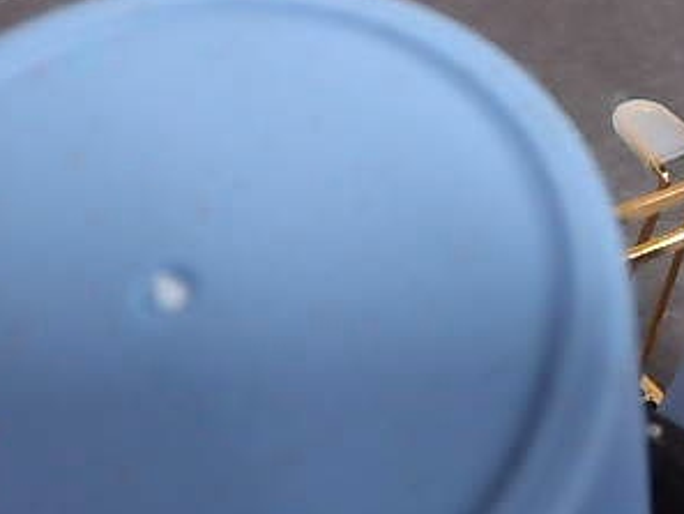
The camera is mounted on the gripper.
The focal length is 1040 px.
What's the distance to the spot at pixel (x=394, y=263) from the camera position?
a) 4 cm
b) 7 cm
Answer: b) 7 cm
Tell me how far into the scene the spot at pixel (x=305, y=95) sits, measured from the camera.
a) 17 cm
b) 4 cm
c) 8 cm
Answer: c) 8 cm
the camera and the spot at pixel (x=79, y=501) more than 3 cm apart?
a) No
b) Yes
Answer: b) Yes
What's the as-the-crow-flies distance from the spot at pixel (x=100, y=100) to the spot at pixel (x=231, y=429)?
a) 1 cm
b) 2 cm
c) 3 cm
Answer: c) 3 cm
Distance of the spot at pixel (x=457, y=104) relative to the spot at pixel (x=480, y=376)?
a) 4 cm
b) 2 cm
c) 1 cm
d) 7 cm
Answer: b) 2 cm
please estimate depth for the spot at pixel (x=457, y=104)
a) 8 cm
b) 24 cm
c) 14 cm
Answer: a) 8 cm
